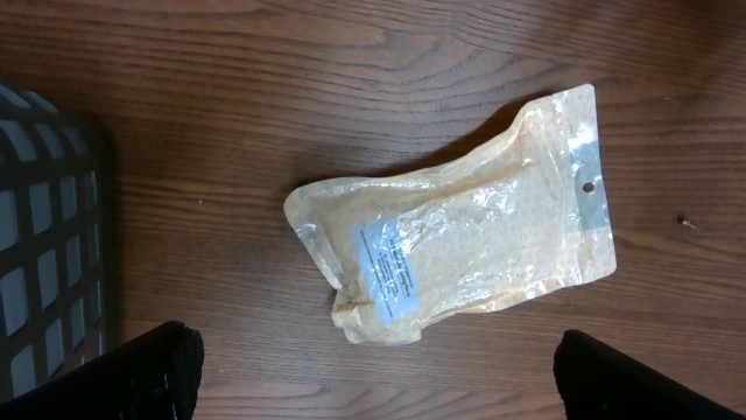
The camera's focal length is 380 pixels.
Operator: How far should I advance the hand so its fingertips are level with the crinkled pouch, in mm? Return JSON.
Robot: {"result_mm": 163}
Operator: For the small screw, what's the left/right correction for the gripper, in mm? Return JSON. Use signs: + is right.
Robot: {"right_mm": 268}
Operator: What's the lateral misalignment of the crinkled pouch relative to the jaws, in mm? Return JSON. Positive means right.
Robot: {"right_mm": 67}
